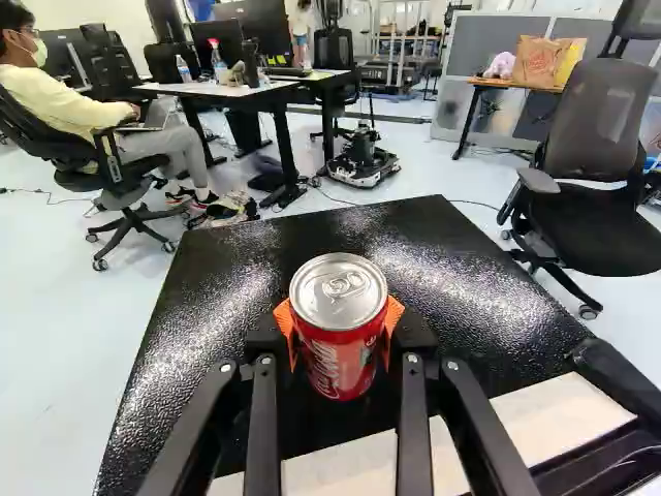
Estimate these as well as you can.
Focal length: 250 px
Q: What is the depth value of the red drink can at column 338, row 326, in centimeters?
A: roughly 12 centimetres
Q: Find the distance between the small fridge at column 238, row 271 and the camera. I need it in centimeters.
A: roughly 33 centimetres
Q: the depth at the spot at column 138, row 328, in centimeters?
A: roughly 118 centimetres
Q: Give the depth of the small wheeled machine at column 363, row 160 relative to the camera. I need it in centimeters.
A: roughly 221 centimetres
